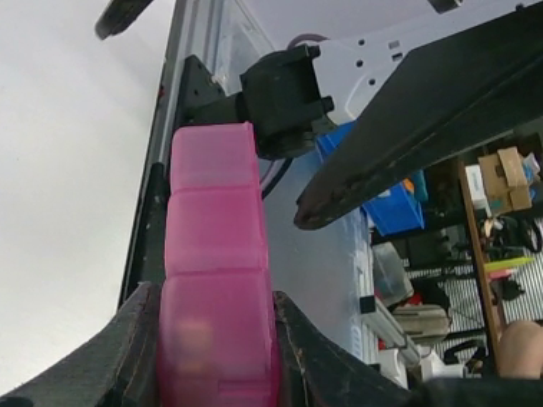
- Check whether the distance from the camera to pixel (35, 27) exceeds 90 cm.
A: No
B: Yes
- A: No
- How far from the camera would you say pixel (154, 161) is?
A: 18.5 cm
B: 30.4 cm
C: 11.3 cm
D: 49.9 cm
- D: 49.9 cm
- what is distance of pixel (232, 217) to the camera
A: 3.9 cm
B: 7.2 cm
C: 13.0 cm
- C: 13.0 cm
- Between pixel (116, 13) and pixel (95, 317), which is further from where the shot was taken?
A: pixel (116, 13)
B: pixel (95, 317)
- B: pixel (95, 317)
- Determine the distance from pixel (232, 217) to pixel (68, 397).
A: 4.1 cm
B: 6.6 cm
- B: 6.6 cm
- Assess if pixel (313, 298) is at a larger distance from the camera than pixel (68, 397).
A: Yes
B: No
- A: Yes
